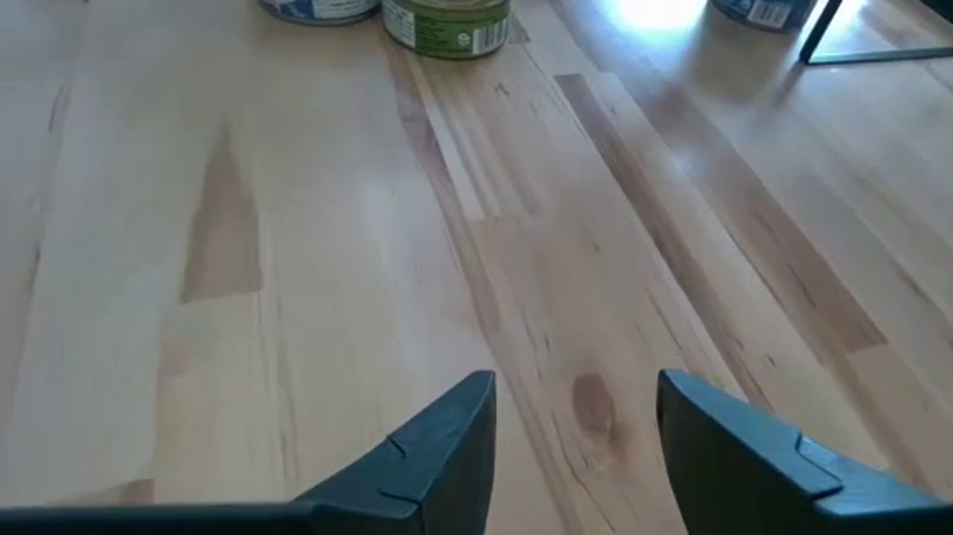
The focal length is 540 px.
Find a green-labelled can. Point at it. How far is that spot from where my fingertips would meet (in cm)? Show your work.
Where the fingertips would meet: at (587, 393), depth ≈ 10.9 cm
Green-labelled can: at (454, 30), depth ≈ 32.5 cm
Ahead = object depth - fingertip depth = 32.5 - 10.9 = 21.6 cm
Right of the fingertips ≈ -5.9 cm
Down from the fingertips ≈ -18.3 cm
Straight-line distance = √(ahead² + right² + down²) = √(21.6² + (-5.9)² + (-18.3)²) = 28.9 cm
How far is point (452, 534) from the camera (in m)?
0.069
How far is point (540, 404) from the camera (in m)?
0.211
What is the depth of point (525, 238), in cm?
26.1
